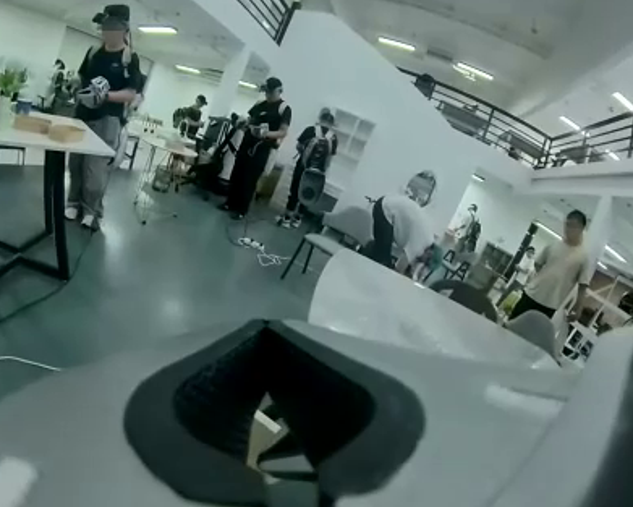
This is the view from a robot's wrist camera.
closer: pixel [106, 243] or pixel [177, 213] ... pixel [106, 243]
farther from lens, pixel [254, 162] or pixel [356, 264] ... pixel [254, 162]
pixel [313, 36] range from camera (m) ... 3.3
